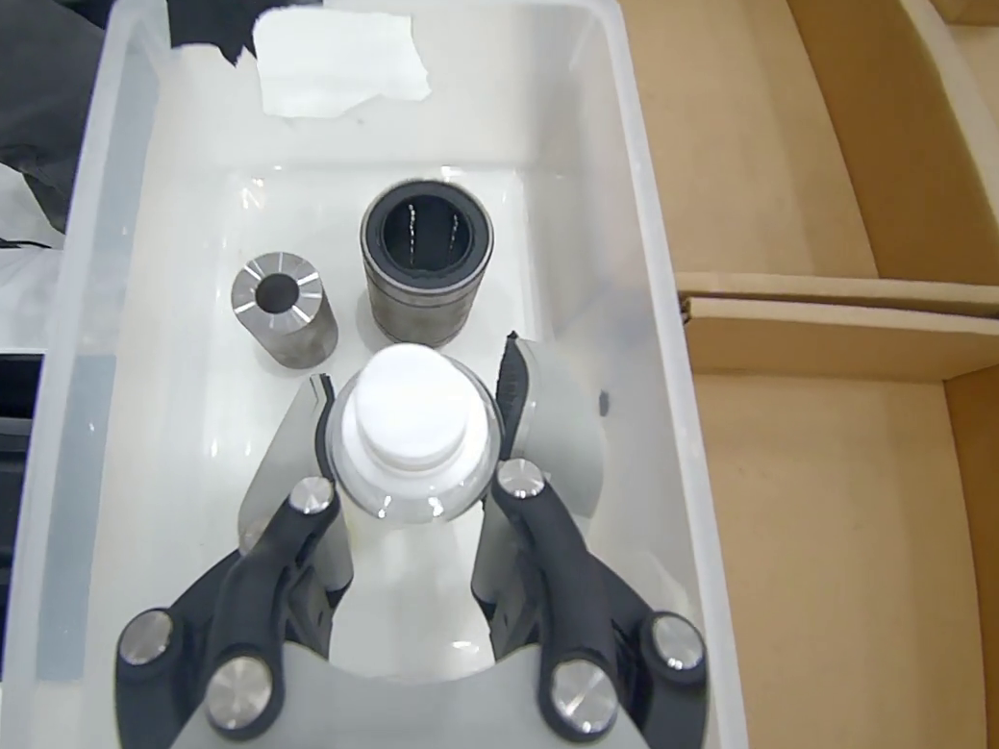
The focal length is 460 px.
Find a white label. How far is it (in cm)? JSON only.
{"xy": [343, 68], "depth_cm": 20.4}
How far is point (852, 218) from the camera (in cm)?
26.8
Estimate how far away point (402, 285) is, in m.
0.171
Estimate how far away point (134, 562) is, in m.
0.201
